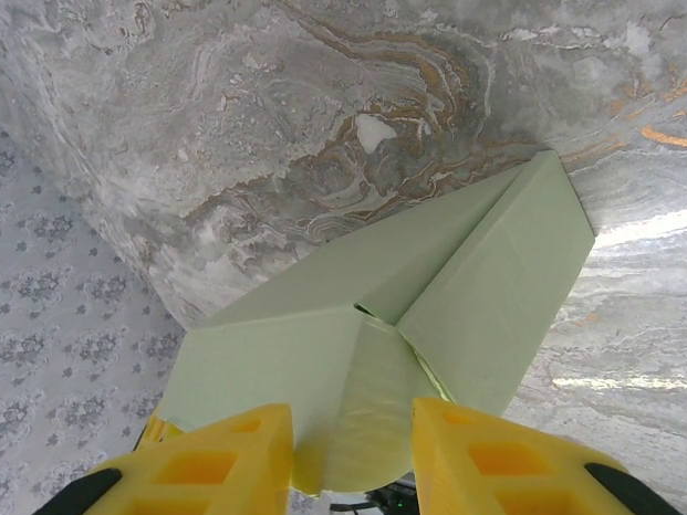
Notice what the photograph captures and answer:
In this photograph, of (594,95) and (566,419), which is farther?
(566,419)

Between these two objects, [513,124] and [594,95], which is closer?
[594,95]

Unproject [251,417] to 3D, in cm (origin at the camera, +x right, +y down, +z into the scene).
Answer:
(-1.8, 3.1, 8.3)

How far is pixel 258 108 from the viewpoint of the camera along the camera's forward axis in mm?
237

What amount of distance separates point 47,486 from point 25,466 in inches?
1.44

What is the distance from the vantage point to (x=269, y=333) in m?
0.129

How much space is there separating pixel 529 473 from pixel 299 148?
199mm

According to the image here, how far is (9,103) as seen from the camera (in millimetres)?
489

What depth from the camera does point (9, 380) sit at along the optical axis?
0.556 m

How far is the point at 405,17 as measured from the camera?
6.15 inches

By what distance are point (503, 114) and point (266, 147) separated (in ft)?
0.468

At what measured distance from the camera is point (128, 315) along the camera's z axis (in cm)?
64.6

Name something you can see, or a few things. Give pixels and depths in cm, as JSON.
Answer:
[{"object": "box", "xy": [312, 312], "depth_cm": 11.3}]

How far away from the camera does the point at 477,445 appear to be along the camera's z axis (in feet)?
0.230

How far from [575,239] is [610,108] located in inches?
1.77

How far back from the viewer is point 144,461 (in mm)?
67

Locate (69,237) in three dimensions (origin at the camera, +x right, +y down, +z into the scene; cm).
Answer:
(-40.0, -3.0, 62.7)
